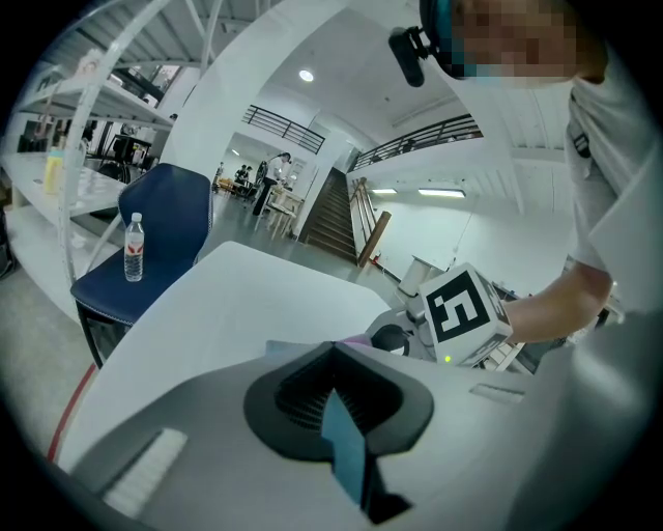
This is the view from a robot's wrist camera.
Of the spot at (232, 152) and the spot at (316, 298), is the latter farther from the camera? Answer: No.
Depth of the spot at (261, 129) from the viewer (metres)? Use a full sentence. Answer: Relative to the camera, the spot at (261, 129) sits at a depth of 3.88 m.
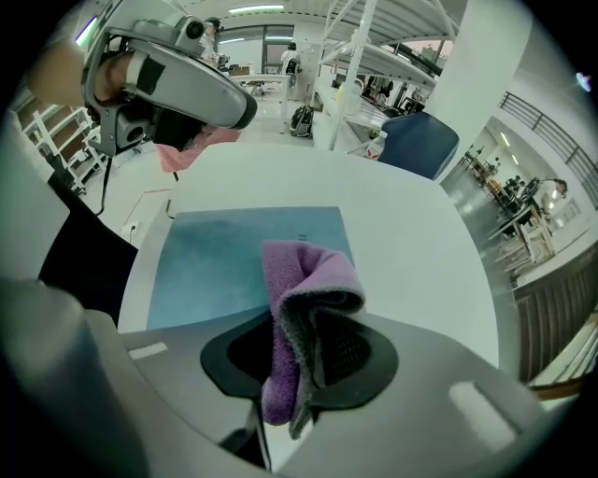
Of the spot at (249, 163) and the notebook cover at (229, 257), is the latter farther from the camera? Answer: No.
Depth of the spot at (313, 307) from the viewer (metres)? Use a full sentence. Answer: Relative to the camera, the spot at (313, 307) sits at a depth of 0.09 m.
